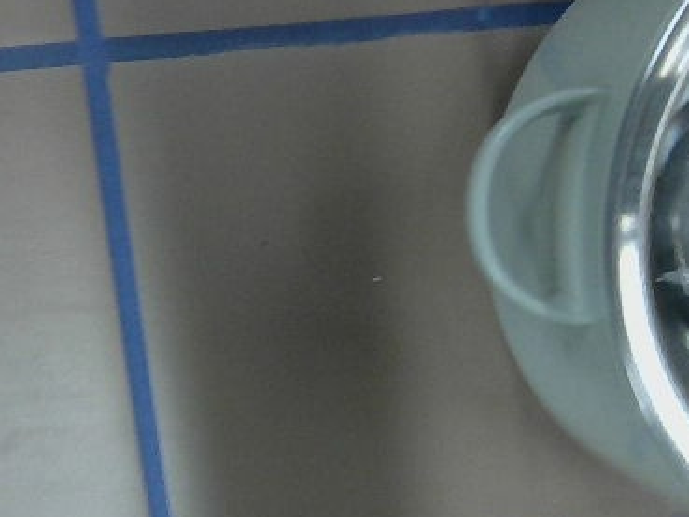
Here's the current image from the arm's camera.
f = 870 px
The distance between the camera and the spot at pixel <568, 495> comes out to 16.5 inches.
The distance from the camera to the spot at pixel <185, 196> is 15.0 inches.
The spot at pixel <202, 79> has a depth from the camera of 14.9 inches.
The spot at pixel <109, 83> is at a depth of 14.7 inches.
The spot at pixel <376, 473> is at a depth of 16.0 inches.
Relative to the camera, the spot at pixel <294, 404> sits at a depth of 15.7 inches.
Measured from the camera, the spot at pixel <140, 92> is 14.8 inches away.
